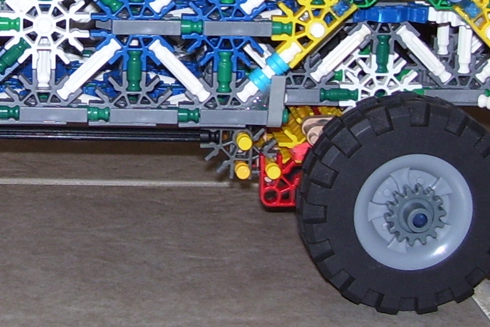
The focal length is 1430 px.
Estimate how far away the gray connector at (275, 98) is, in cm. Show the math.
Edges: (277, 75), (274, 127)
True size ~ 2.2 cm
Apparent size = sqrt((277 - 274)**2 + (127 - 75)**2) = 52 px
Distance from the camera = focal length * true size / apparent size = 1430 * 2.2 / 52 = 60.5 cm
